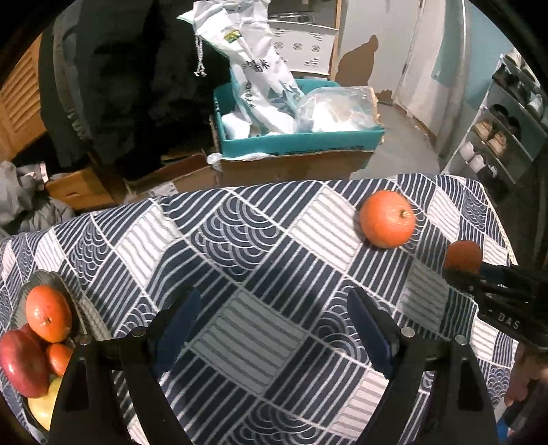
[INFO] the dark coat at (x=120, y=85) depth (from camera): 256 mm
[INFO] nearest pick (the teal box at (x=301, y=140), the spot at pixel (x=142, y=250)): the spot at pixel (x=142, y=250)
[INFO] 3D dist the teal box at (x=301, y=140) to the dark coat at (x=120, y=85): 389 mm
